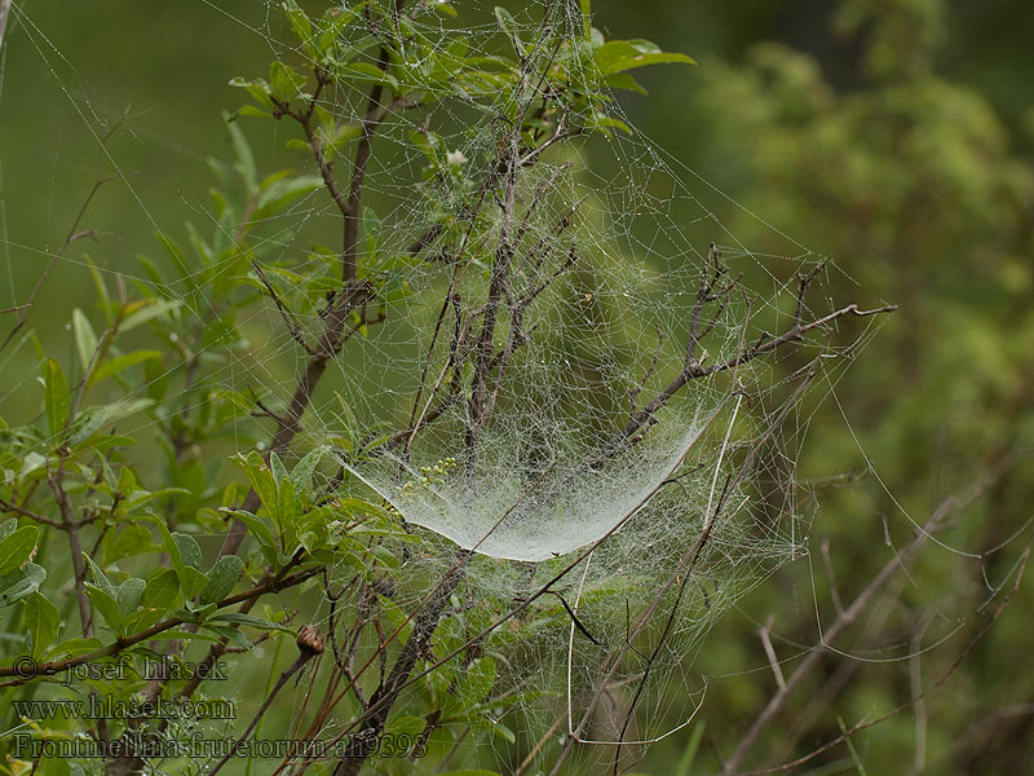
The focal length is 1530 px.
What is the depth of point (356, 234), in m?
0.53
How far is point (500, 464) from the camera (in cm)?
54.4
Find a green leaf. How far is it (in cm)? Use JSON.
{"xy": [632, 56], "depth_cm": 54.1}
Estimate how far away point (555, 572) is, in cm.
50.8
